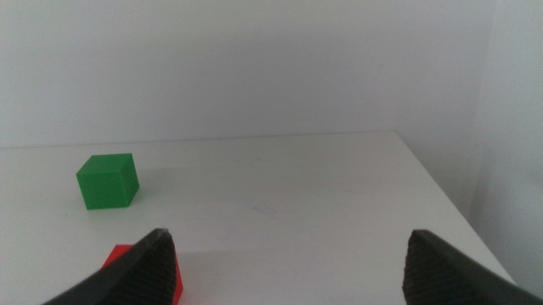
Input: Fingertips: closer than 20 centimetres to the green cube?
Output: No.
